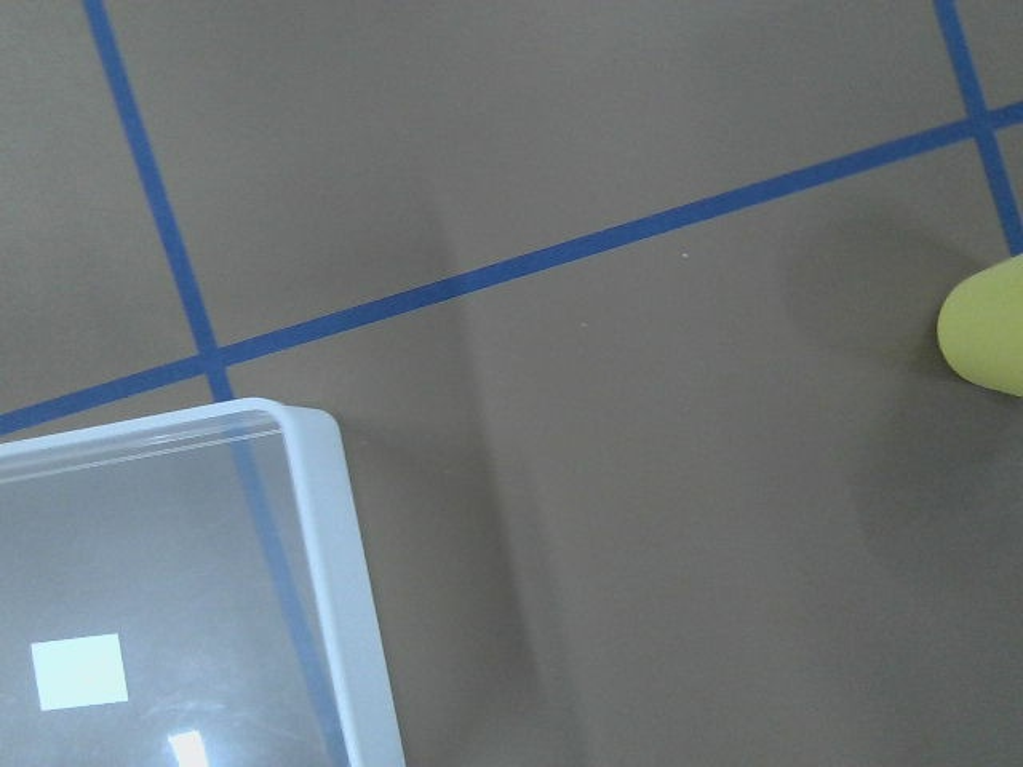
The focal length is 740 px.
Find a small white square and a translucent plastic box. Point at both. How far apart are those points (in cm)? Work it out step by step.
Small white square: at (80, 671), depth ≈ 37.0 cm
Translucent plastic box: at (189, 619), depth ≈ 37.1 cm
Offset across the image ≈ 6.1 cm
Depth offset = 37.1 - 37.0 = 0.1 cm
Straight-line distance = √(offset across the image² + depth offset²) = √(6.1² + 0.1²) = 6.1 cm
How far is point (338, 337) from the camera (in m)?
0.37
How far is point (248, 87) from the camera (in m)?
0.36
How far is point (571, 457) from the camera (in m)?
0.38
